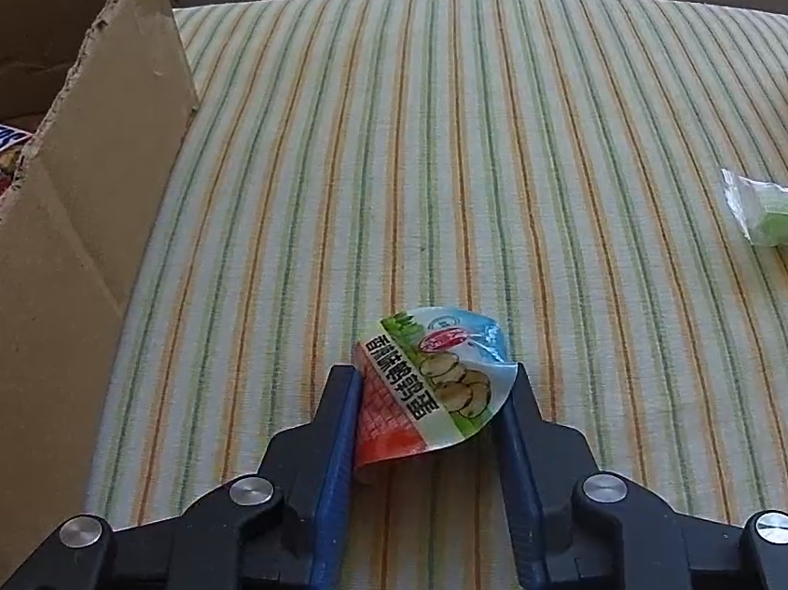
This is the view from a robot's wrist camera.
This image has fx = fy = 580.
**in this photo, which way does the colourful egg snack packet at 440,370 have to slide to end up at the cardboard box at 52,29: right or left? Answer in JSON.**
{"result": "left"}

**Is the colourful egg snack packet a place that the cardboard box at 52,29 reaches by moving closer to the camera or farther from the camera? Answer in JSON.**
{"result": "closer"}

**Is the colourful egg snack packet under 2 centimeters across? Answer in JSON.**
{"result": false}

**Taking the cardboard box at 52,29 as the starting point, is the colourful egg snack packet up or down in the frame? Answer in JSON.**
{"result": "down"}

